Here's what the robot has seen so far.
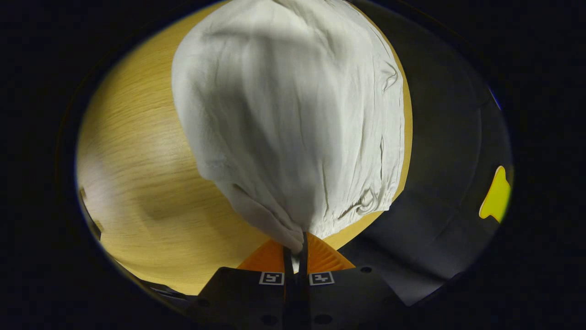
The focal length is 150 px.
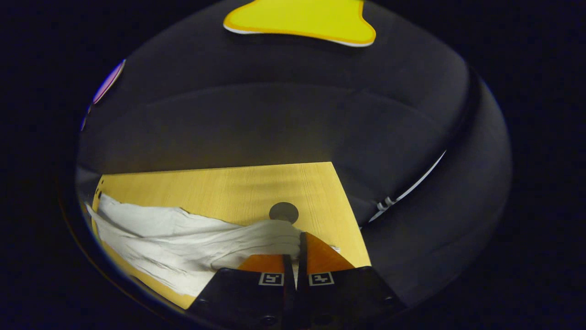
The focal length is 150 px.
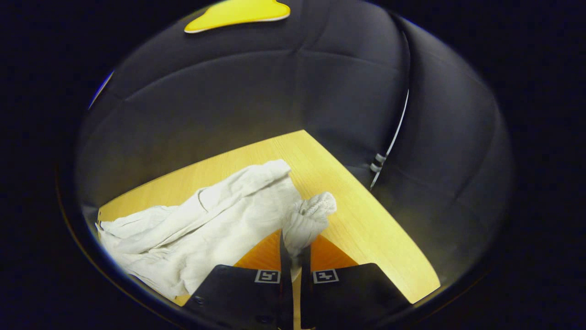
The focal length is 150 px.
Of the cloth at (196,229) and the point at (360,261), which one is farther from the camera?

the cloth at (196,229)

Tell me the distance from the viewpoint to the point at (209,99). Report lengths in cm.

~19.8 cm

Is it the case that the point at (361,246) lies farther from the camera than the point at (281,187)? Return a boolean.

false

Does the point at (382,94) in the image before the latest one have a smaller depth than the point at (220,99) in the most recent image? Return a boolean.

true

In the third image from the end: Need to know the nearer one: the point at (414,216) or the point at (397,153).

the point at (397,153)

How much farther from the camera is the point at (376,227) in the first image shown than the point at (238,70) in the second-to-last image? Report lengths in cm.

31.7 cm

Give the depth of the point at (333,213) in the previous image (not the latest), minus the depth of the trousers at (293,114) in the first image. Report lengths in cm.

16.9 cm

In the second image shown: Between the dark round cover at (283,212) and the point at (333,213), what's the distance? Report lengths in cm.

~10.1 cm

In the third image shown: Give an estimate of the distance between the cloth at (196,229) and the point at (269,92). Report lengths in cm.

~28.7 cm

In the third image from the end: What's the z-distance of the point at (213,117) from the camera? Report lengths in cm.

~7.8 cm

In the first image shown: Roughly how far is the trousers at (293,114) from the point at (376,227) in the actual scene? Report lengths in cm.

~53.6 cm

